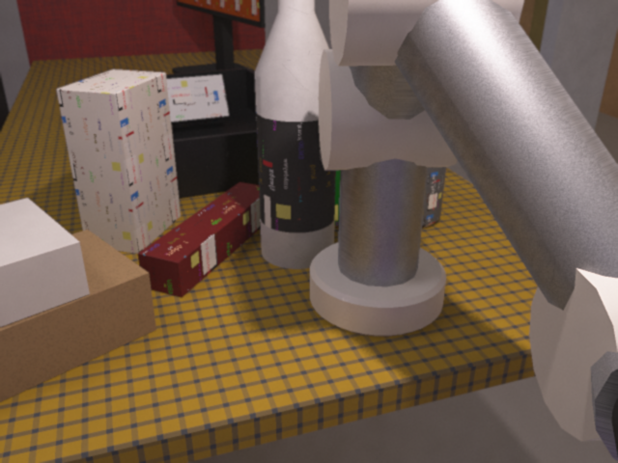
Give me the direct distance from the box at pixel (x=122, y=155) to the monitor at pixel (x=224, y=28). I need it in millimeters.

870 mm

How far off is the monitor at pixel (x=224, y=28) from whoever took this picture? I need it in millimeters.

1342 mm

How far are the spot at (x=443, y=39) and the spot at (x=63, y=75) from each other? I need it in millimeters.

1298 mm

